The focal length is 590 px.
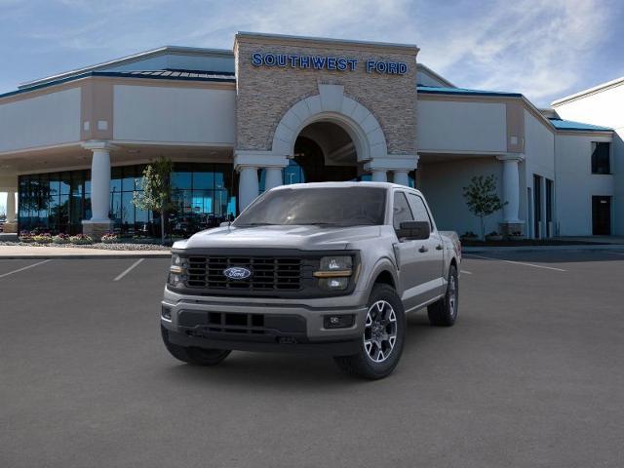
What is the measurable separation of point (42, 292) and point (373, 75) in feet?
68.9

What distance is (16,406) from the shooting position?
4.66 metres

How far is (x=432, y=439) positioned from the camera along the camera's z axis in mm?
3941

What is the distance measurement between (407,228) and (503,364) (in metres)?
1.71

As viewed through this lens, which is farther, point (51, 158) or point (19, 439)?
point (51, 158)

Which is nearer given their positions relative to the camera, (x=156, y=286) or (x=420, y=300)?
(x=420, y=300)

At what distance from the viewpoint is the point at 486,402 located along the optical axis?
4738 mm

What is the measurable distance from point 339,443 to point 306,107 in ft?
84.0

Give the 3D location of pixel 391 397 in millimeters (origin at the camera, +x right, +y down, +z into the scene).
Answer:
(662, 1360, 4891)

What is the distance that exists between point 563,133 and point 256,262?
4150 centimetres

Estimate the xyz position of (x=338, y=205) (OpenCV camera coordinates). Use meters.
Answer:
(0.30, -0.32, 6.61)

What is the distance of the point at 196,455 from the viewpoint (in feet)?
12.0

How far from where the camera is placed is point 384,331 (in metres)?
5.59

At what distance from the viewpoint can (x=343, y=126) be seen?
29688mm

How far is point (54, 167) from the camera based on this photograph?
3931 cm

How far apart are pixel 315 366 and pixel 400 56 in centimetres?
2590

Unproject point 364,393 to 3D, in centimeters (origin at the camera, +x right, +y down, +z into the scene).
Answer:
(44, 136, 500)

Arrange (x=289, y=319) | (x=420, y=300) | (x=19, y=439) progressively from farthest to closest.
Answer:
(x=420, y=300) → (x=289, y=319) → (x=19, y=439)

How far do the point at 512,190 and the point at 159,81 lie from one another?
19414 mm

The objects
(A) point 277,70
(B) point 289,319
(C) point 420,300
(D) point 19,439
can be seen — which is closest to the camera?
(D) point 19,439

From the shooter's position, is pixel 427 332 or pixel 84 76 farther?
pixel 84 76

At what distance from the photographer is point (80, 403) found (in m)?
4.73

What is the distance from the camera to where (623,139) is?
4200 cm
